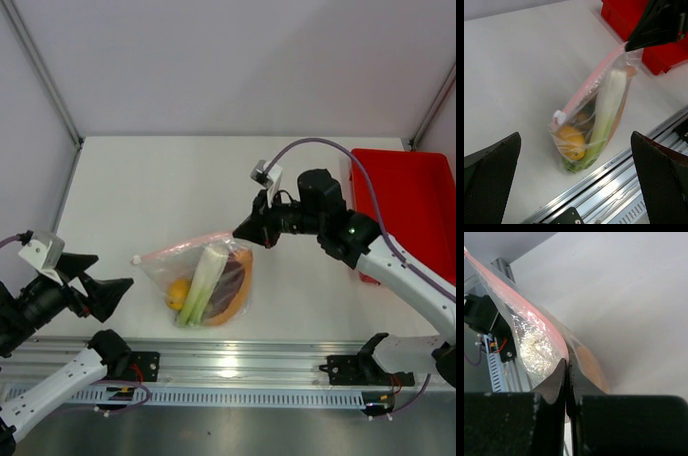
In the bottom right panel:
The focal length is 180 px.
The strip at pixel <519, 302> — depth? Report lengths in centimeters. 17.7 centimeters.
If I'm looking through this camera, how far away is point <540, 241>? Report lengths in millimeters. 652 millimeters.
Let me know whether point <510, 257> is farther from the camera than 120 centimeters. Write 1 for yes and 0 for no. 0
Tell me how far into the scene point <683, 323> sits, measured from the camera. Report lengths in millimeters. 392 millimeters.
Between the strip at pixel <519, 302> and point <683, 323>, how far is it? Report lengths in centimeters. 35.4 centimeters.
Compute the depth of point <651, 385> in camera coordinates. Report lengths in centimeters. 37.3 centimeters.
